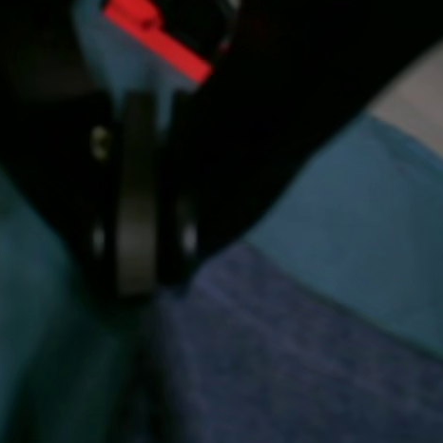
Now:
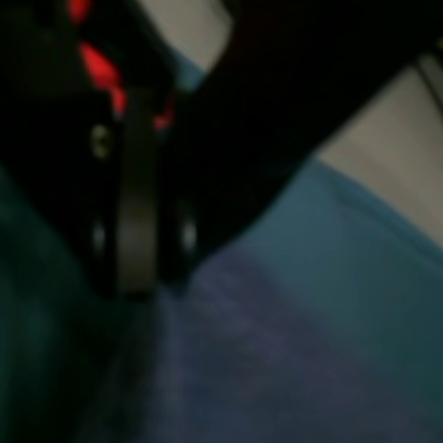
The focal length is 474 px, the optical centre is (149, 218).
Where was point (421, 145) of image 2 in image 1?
out of view
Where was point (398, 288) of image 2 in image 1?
out of view
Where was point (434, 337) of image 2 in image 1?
out of view
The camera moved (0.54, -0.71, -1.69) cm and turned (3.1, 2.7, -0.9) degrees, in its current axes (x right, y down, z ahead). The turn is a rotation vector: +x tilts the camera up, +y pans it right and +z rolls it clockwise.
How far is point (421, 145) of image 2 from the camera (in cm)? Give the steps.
In image 1: out of view, so can't triangulate
Depth: about 53.7 cm
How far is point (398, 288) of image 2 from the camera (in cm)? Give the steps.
In image 1: out of view, so can't triangulate
Depth: about 29.0 cm
